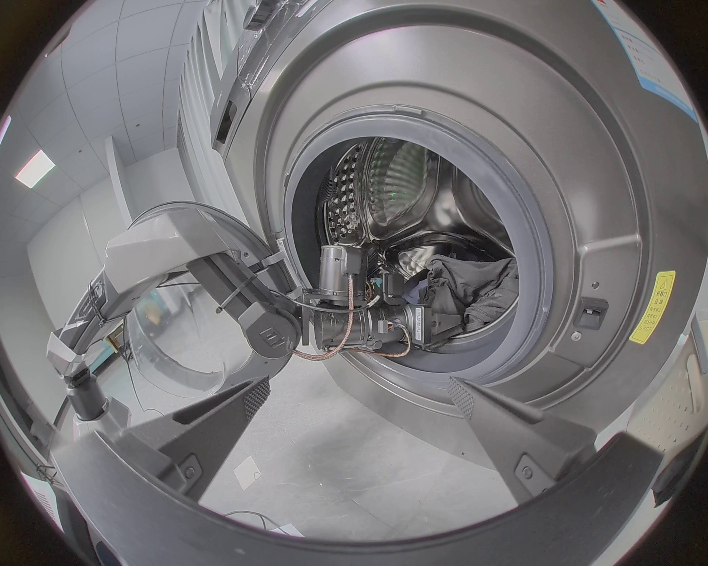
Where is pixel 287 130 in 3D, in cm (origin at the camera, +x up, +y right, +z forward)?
(16.6, -7.4, 16.9)

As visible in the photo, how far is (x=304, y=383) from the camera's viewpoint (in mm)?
670

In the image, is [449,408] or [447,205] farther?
[447,205]

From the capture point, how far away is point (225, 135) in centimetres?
24.6

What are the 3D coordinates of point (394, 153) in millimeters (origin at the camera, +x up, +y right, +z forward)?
(301, 93, 392)

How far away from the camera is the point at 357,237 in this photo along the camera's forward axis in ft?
1.86

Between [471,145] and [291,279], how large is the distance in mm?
337

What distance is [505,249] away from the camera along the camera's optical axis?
325 millimetres

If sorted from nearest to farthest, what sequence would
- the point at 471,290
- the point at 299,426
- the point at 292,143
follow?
the point at 292,143 < the point at 471,290 < the point at 299,426

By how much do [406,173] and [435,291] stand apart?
279mm

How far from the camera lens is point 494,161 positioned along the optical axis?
8.0cm

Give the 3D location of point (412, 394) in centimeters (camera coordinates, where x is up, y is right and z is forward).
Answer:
(-18.4, 9.3, 27.6)

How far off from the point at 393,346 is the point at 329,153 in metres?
0.27

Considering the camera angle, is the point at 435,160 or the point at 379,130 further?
the point at 435,160

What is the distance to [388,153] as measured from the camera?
1.311 ft

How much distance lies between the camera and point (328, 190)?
0.25 meters

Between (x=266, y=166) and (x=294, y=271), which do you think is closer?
(x=266, y=166)

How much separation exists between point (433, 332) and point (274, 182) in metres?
0.31

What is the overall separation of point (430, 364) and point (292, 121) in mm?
339

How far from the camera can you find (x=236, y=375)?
359mm

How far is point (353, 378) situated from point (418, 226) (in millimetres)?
397

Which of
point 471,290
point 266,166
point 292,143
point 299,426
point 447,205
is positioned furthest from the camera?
point 299,426

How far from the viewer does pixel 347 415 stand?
1.687ft
